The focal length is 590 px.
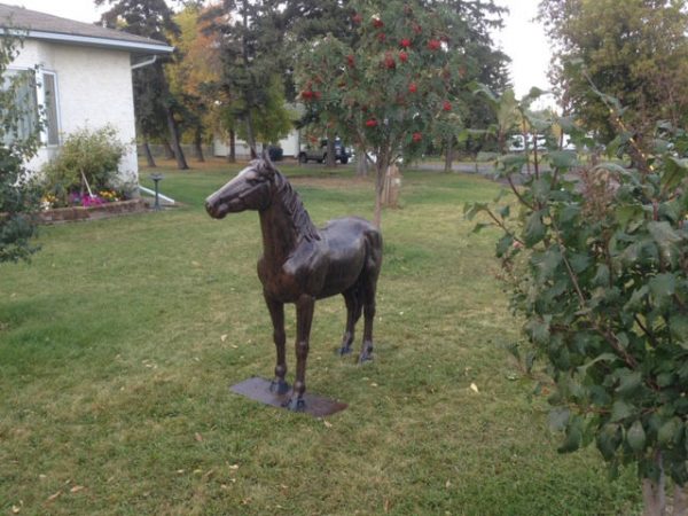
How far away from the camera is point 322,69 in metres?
8.64

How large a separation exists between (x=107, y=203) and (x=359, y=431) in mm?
11175

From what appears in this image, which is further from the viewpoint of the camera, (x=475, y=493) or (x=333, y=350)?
(x=333, y=350)

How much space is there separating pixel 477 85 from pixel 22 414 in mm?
4138

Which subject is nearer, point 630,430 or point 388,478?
point 630,430

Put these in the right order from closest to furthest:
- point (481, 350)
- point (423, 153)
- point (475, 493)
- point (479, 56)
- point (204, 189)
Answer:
point (475, 493) < point (481, 350) < point (423, 153) < point (204, 189) < point (479, 56)

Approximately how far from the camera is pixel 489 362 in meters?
5.43

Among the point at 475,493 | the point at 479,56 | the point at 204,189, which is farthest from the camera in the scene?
the point at 479,56

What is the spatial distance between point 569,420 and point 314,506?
184cm

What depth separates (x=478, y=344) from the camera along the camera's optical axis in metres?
5.91

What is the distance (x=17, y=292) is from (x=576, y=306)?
7.42m

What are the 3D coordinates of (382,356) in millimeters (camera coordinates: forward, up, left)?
(5641, -934, -366)

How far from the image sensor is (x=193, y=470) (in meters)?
3.74

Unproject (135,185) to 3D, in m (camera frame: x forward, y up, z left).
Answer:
(14.80, 1.82, 5.20)

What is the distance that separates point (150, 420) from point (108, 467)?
0.64 m

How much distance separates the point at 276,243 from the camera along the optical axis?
423 cm

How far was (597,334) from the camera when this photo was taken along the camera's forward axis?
2158mm

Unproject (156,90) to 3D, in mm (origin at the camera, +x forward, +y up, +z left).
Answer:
(31125, 8833, 9858)

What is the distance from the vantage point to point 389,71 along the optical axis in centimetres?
828

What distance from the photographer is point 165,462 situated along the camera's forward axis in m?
3.83

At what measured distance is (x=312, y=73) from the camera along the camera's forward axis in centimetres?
862

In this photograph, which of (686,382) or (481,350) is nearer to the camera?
(686,382)

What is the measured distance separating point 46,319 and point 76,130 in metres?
8.51
